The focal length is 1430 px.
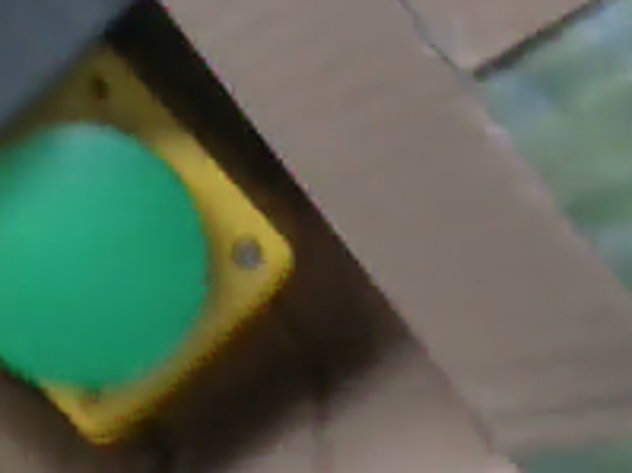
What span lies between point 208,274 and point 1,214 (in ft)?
0.153

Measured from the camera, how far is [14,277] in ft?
1.014

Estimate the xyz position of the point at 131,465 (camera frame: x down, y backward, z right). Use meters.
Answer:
(0.062, -0.393, -0.050)

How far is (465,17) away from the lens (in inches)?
15.15

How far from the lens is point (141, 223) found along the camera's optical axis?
309 millimetres

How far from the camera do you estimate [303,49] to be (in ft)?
0.737

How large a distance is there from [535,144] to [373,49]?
19.0cm

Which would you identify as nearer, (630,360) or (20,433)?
(630,360)

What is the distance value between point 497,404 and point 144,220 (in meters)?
0.093

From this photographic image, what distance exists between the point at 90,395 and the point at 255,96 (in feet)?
0.391

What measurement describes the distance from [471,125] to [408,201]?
25mm

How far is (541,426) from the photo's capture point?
252 millimetres

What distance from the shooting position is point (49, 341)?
31.2 centimetres

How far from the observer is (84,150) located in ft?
1.004

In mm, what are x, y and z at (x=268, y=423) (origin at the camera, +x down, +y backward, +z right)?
(50, -384, -13)

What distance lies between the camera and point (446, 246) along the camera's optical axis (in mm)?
236

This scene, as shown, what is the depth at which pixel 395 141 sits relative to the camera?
22.7 centimetres

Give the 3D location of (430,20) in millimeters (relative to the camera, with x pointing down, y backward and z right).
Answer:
(-58, -385, 31)

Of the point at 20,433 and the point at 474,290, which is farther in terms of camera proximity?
the point at 20,433
